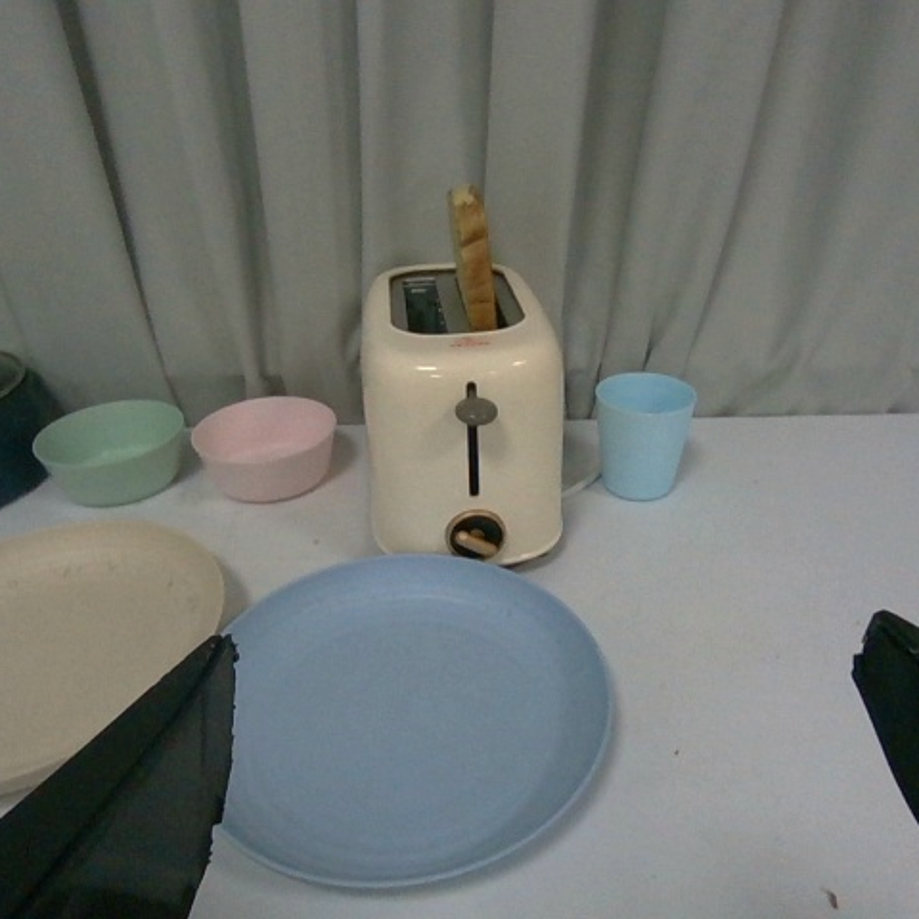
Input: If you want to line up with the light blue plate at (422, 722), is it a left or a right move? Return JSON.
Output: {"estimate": "left"}
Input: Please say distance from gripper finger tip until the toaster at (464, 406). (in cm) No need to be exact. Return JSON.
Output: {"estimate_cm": 35}
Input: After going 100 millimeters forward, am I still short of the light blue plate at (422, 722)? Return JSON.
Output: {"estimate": true}
